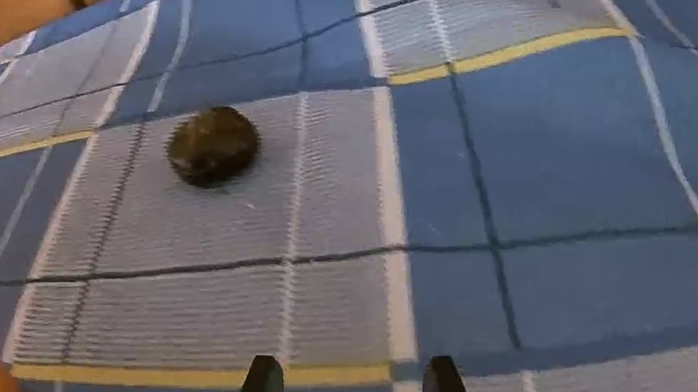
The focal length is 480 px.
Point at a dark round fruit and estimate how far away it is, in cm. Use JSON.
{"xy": [212, 147], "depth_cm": 20.0}
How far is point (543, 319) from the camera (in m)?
0.149
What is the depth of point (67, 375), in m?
0.160
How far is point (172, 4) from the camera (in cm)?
32.3
